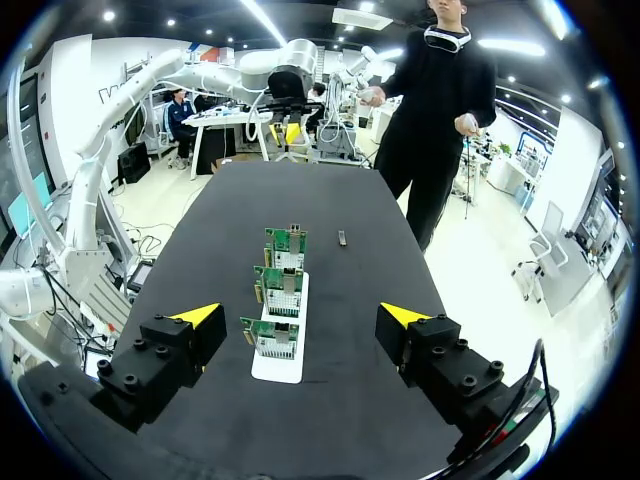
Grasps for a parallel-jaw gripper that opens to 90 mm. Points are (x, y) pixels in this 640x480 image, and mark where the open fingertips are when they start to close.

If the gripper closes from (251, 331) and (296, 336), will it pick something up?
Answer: No

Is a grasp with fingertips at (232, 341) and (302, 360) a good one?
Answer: No

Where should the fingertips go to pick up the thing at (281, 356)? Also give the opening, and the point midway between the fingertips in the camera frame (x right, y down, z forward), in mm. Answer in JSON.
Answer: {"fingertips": [[239, 324], [306, 339]], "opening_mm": 81, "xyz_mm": [-42, 114, 223]}

